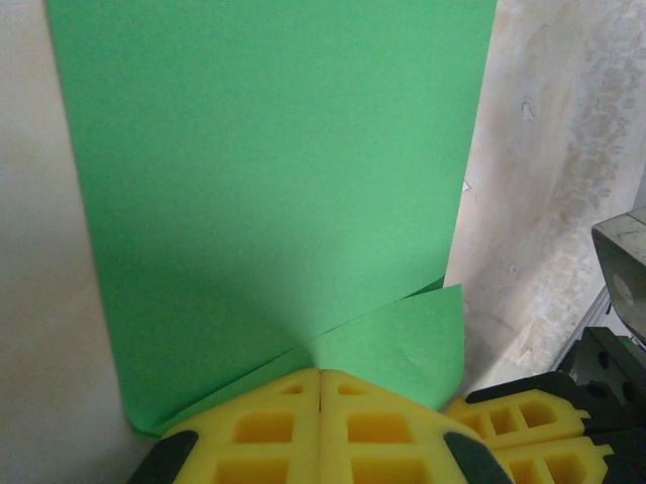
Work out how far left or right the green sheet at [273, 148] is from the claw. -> Left 8 mm
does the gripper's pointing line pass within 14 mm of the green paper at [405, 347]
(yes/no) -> No
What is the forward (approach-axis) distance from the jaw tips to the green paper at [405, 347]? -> 23 mm
